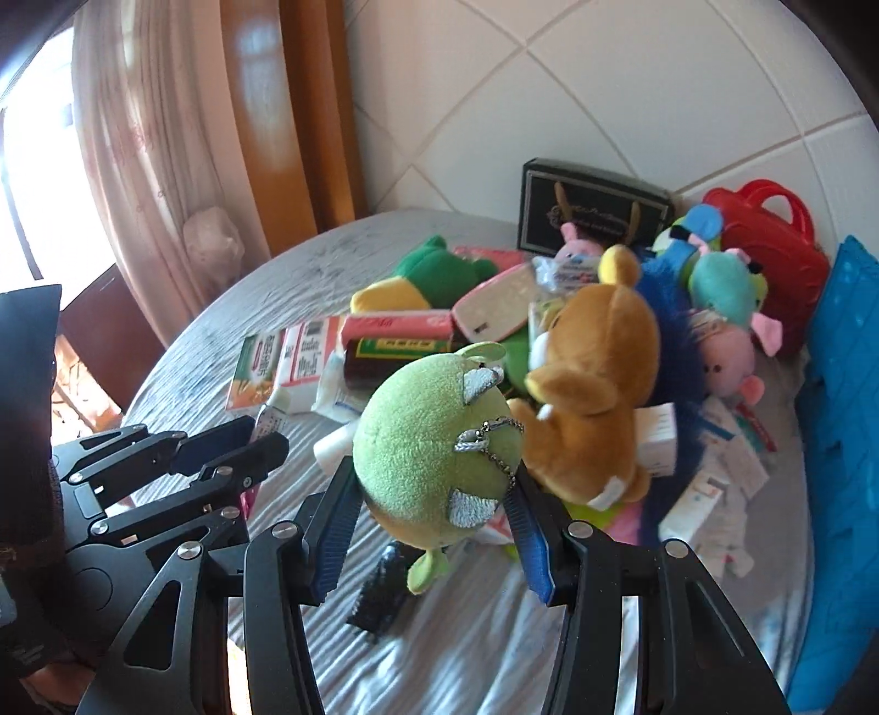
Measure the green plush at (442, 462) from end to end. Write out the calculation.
Real size ~ 5.9 cm
Endpoints: (417, 360), (462, 540)
Size in pixels = sqrt((462 - 417)**2 + (540 - 360)**2) = 186 px
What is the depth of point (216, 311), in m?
0.558
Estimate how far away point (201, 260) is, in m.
1.103
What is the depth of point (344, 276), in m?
0.591
